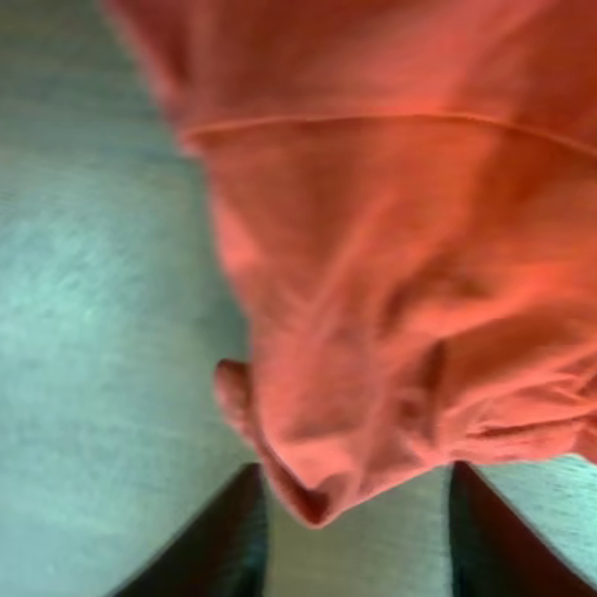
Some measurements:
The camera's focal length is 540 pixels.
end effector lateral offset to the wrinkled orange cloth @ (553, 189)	Right 4.0 cm.
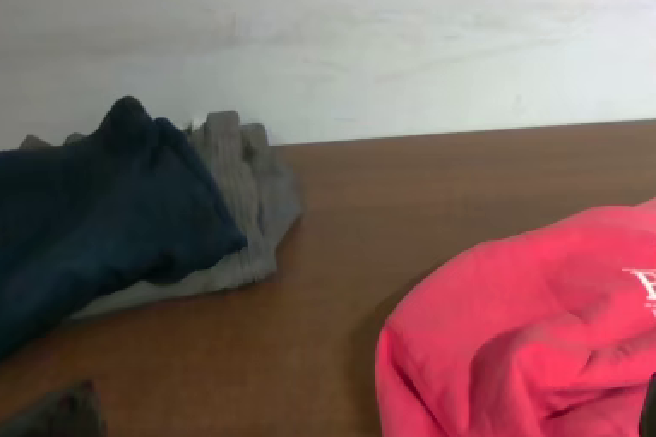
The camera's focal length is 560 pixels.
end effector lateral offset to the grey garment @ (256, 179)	Left 11.1 cm.
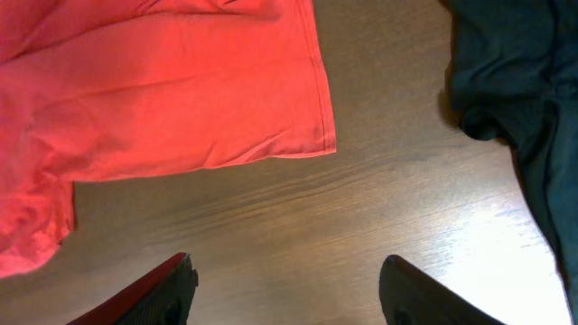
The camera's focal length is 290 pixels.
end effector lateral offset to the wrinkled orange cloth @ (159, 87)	Left 18.3 cm.
